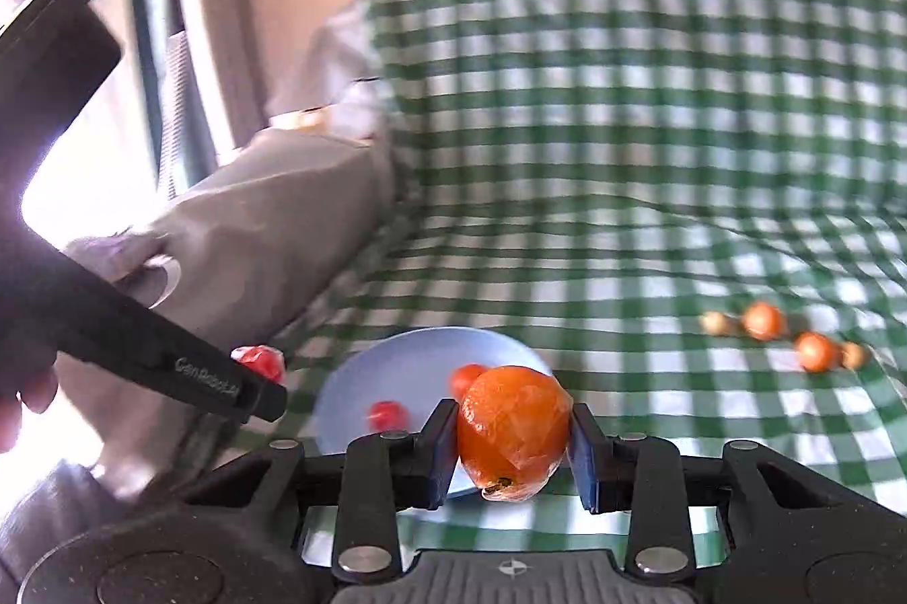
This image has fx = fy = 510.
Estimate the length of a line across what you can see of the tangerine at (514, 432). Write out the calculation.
Actual size: about 3.7 cm
Edge pixels: (514, 366), (514, 501)
Apparent size = 501 - 366 = 135 px
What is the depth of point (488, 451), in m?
0.12
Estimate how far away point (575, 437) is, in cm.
12.1
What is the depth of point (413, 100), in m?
0.74
